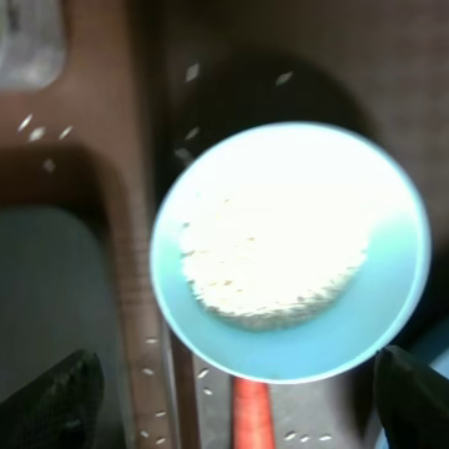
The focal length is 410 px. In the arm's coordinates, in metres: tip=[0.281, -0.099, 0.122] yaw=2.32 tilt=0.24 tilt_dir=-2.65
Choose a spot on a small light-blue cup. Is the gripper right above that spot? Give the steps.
Small light-blue cup: at (303, 353)
Spot straight below the gripper: (223, 241)
Gap right in the image ≈ 0.039 m
Gap up in the image ≈ -0.054 m
Image right, in the arm's axes = (cos(yaw), sin(yaw)) = (cos(2.32), sin(2.32)) = (-0.681, 0.732)
Image up, in the arm's axes = (-sin(yaw), cos(yaw)) = (-0.732, -0.681)
Move = gap right × image right + gap up × image up = 0.039 × (-0.681, 0.732) + (-0.054) × (-0.732, -0.681) = (0.013, 0.065) m
New position = tip + move = (0.281, -0.099) + (0.013, 0.065) = (0.294, -0.034) m
Distance to move = √(0.013² + 0.065²) = 0.066 m
Lined up (within 0.02 m)? 0.066 ≥ 0.02, so no
